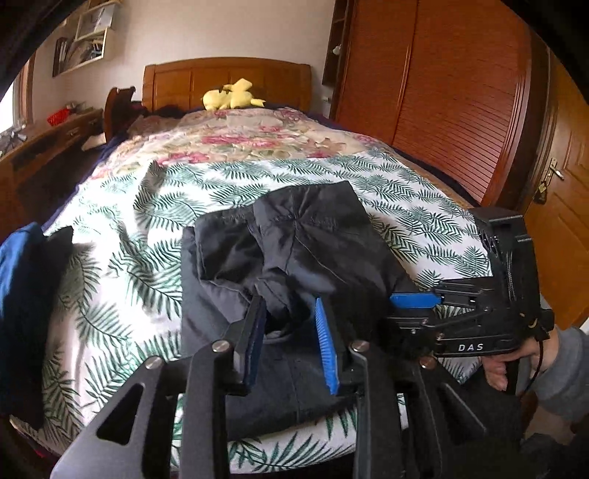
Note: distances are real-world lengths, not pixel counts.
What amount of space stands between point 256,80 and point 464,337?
2070 millimetres

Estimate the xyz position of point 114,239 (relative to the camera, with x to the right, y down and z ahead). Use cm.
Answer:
(-31.9, -1.0, 31.5)

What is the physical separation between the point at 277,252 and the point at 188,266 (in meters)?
0.13

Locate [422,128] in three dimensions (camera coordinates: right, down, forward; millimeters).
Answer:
(681, -610, 928)

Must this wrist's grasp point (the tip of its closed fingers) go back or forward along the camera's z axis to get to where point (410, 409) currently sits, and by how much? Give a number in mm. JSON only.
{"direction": "back", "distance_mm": 76}

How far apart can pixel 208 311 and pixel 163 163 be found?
66.6 centimetres

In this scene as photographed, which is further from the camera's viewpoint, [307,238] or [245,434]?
[307,238]

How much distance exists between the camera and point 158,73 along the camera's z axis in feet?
3.90

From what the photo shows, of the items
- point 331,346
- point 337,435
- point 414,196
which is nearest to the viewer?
point 331,346

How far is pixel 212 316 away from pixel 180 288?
0.338ft

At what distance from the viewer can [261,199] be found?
32.6 cm

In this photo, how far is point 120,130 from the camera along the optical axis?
93.0 cm

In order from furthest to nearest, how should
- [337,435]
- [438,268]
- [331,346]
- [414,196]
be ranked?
[414,196] → [438,268] → [337,435] → [331,346]

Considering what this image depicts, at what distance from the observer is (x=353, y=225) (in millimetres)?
339

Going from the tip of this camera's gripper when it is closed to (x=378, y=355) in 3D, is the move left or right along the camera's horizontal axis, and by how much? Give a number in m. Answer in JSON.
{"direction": "right", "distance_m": 0.032}

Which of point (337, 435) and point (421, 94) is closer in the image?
point (337, 435)

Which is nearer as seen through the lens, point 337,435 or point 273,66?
point 337,435

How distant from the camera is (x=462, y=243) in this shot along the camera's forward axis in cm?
45.7

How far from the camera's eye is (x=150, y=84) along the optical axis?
3.945ft

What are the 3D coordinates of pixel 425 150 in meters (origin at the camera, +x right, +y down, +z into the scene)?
(0.688, -0.490, 0.950)

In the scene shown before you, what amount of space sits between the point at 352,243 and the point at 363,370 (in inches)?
9.71

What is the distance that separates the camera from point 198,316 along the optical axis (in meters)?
0.21

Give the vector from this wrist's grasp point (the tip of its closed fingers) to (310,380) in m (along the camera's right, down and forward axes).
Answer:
(0.018, 0.094, 0.059)

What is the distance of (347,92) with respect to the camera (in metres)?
1.43

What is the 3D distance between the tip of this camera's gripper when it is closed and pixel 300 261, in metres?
0.11

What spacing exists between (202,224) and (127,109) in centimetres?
146.4

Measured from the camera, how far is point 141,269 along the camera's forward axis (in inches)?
11.21
